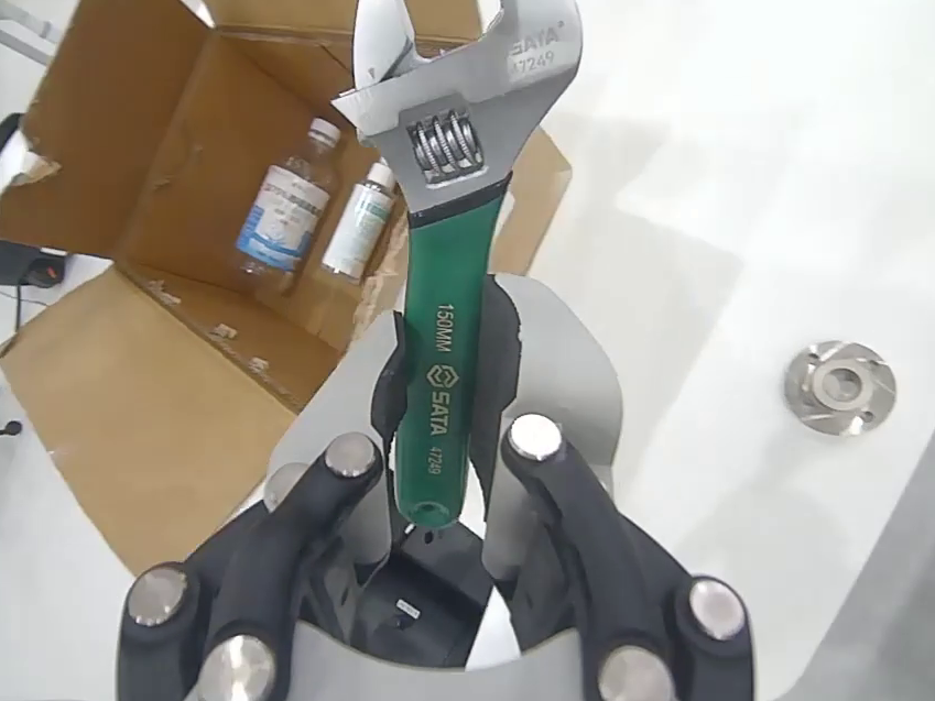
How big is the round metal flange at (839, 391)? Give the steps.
Real span: about 5.5 cm
Endpoints: (839, 341), (839, 435)
Span in the image = 435 - 341 = 94 px
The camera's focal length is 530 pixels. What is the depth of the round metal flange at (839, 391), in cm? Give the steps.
Depth = focal length * real span / span in the image = 530 * 5.5 / 94 = 31.0 cm
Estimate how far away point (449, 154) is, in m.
0.100
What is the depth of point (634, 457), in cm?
36.2
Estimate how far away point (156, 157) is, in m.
0.460
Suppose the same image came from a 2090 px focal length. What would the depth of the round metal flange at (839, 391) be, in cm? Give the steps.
Depth = focal length * real span / span in the image = 2090 * 5.5 / 94 = 122.3 cm
